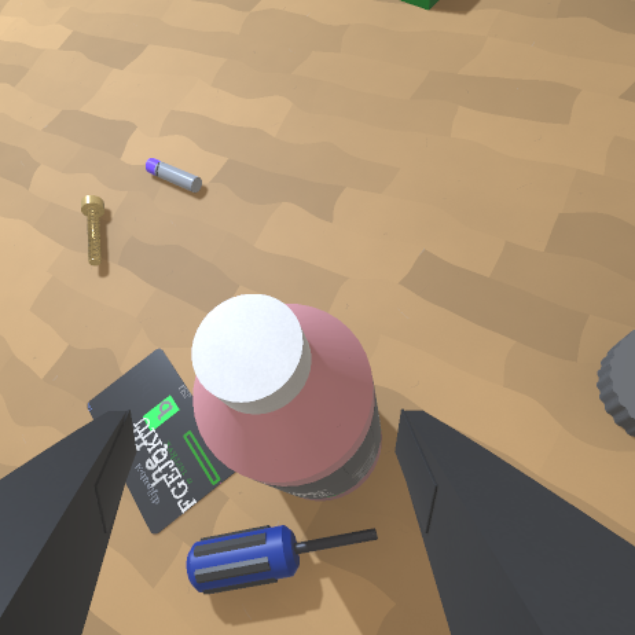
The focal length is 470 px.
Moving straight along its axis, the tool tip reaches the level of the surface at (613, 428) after 6.4 centimeters.
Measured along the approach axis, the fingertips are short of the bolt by 22.0 centimeters.
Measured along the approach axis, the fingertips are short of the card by 10.1 centimeters.
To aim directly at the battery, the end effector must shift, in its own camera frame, up.
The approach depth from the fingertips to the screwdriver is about 3.7 centimeters.
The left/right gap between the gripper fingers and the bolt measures 11.5 centimeters to the left.
